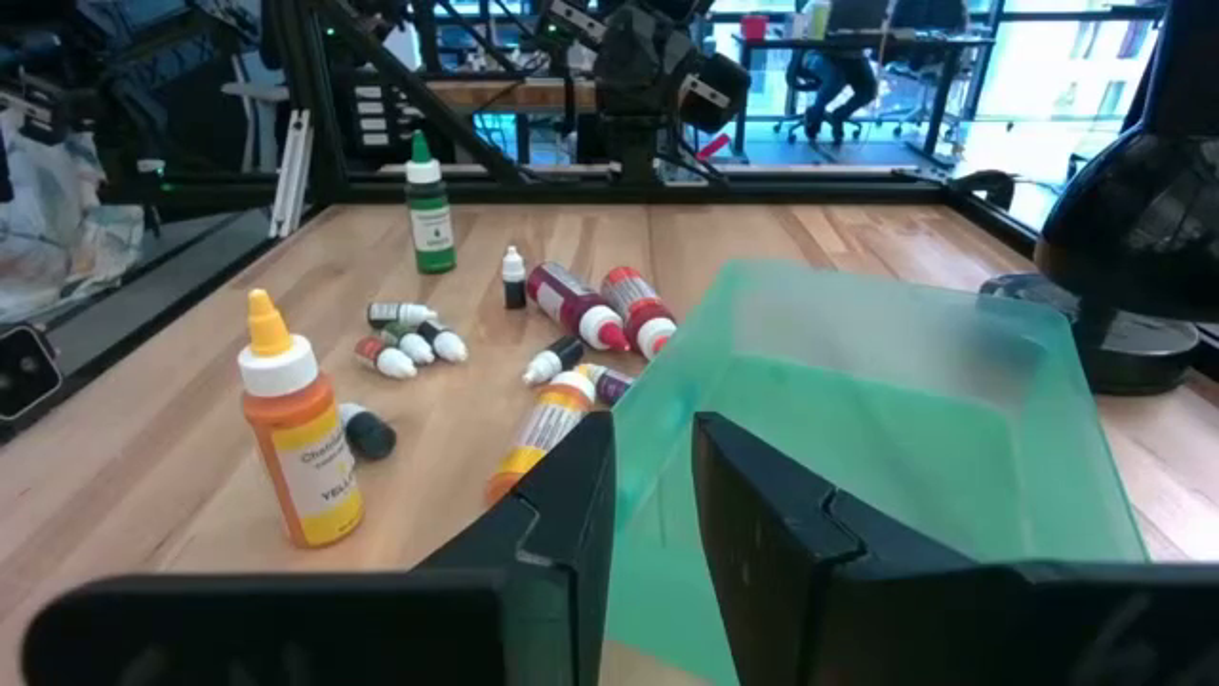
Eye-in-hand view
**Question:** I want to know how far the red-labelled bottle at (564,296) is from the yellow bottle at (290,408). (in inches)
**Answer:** 8.9 inches

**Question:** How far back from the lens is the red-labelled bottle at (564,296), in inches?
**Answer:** 17.3 inches

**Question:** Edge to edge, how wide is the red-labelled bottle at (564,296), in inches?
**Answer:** 1.3 inches

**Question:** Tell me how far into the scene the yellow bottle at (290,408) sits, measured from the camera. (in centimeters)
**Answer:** 24.2 centimeters

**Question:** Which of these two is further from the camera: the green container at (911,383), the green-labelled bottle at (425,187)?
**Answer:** the green-labelled bottle

